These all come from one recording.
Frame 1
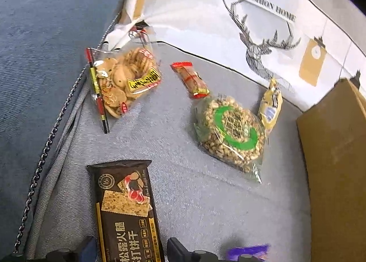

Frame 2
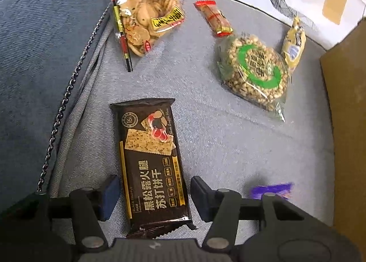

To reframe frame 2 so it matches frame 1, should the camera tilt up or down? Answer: up
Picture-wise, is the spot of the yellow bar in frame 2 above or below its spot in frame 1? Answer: above
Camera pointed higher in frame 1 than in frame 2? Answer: yes
